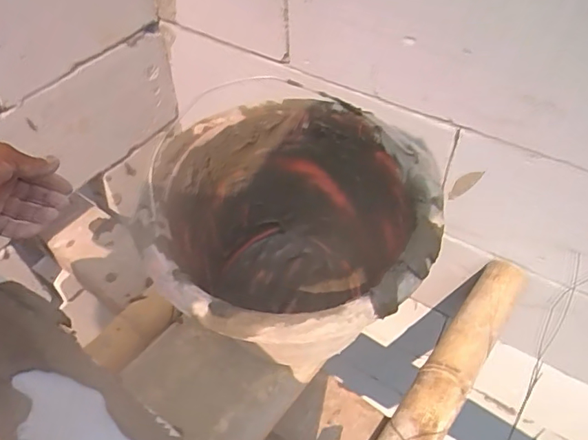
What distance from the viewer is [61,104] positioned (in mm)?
784

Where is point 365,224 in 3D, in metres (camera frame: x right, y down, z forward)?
(0.087, 0.005, 0.624)

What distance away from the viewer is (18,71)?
70.7 centimetres

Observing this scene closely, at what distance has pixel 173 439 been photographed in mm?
334

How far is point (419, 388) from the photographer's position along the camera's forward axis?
63.3 cm

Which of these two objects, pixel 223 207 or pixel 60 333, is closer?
pixel 60 333

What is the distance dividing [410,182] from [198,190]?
0.227 meters

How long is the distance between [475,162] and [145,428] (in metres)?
0.531

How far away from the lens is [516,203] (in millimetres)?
687

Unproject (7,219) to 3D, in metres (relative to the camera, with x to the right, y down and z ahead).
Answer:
(-0.314, 0.000, 0.562)

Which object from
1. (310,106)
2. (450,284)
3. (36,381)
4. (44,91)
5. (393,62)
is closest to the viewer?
(36,381)

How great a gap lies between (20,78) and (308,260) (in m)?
0.476

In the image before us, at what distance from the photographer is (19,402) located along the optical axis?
351 millimetres

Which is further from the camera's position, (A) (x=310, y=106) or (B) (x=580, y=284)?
(B) (x=580, y=284)

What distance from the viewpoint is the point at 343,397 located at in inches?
27.01

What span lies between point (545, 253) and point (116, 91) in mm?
721

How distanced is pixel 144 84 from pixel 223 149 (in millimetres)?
426

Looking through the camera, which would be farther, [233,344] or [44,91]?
[44,91]

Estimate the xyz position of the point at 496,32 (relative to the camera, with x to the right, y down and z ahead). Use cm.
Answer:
(22.0, -20.4, 55.5)

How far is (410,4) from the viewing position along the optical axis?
1.903 ft

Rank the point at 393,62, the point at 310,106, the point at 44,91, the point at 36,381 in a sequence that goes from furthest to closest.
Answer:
the point at 44,91 → the point at 393,62 → the point at 310,106 → the point at 36,381

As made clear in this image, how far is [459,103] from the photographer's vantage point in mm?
641

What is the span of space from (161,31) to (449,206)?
57.0 centimetres
